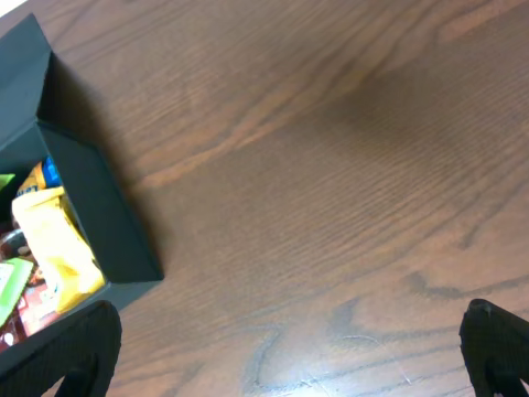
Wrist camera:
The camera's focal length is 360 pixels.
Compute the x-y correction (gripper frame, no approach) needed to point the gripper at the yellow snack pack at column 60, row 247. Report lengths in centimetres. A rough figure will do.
Left: 20 centimetres, down: 10 centimetres.
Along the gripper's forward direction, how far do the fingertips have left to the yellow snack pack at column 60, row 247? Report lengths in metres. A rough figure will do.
Roughly 0.19 metres.
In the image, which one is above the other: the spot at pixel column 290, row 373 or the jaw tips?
The jaw tips.
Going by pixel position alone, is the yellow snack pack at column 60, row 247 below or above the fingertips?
Above.
